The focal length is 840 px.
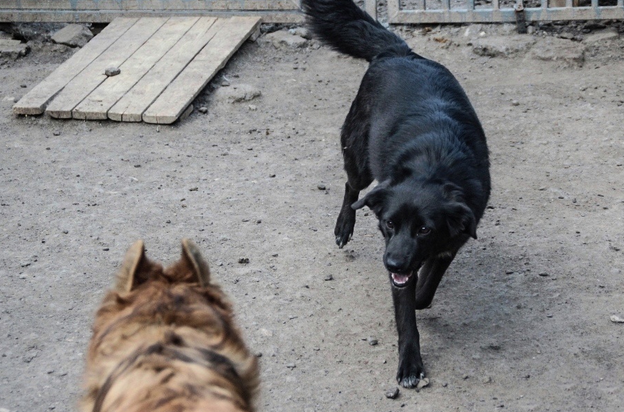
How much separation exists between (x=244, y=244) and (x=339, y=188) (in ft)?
3.19

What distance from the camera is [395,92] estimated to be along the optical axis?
14.9ft

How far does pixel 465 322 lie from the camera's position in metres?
4.20

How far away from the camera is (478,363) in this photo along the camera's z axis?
12.7 feet

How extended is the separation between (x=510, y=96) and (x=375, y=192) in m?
3.28

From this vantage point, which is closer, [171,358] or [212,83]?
[171,358]

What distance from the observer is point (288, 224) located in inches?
204

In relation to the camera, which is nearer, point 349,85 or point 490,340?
point 490,340

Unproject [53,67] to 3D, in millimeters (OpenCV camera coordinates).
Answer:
(-2450, -1315, 7985)

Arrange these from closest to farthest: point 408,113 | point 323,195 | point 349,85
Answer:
point 408,113
point 323,195
point 349,85

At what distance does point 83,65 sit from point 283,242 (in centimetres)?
339

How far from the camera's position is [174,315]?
6.89 feet

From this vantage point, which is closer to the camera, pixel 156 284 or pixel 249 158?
pixel 156 284

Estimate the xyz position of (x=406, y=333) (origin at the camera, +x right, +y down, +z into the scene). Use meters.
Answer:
(0.44, 0.59, 3.86)

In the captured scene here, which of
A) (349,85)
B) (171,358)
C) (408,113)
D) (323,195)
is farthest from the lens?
(349,85)

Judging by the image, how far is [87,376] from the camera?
85.4 inches

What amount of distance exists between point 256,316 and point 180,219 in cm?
122

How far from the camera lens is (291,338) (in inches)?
160

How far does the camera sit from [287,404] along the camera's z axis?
361 centimetres

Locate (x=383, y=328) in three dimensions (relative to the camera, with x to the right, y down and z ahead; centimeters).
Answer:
(35, 61, 417)

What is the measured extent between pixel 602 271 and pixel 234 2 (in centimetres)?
487

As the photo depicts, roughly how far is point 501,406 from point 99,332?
6.48 feet

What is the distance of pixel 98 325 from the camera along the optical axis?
88.2 inches
